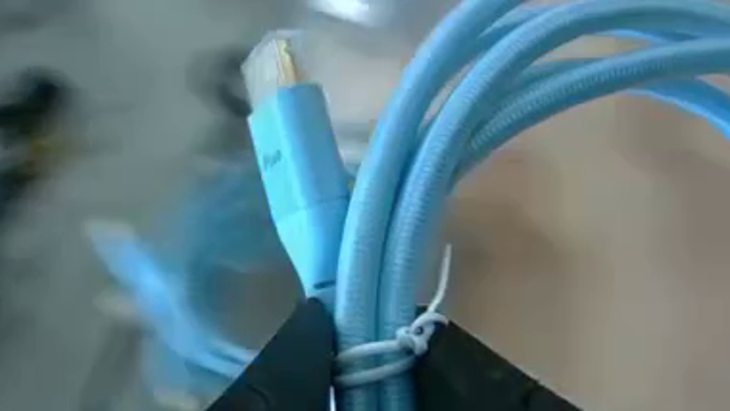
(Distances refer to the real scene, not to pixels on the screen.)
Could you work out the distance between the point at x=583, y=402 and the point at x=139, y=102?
272.9 centimetres

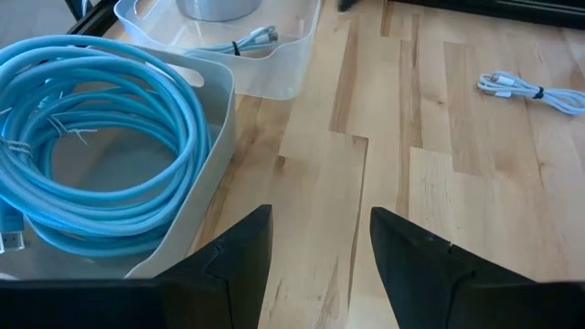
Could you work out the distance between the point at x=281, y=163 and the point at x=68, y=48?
18.5 centimetres

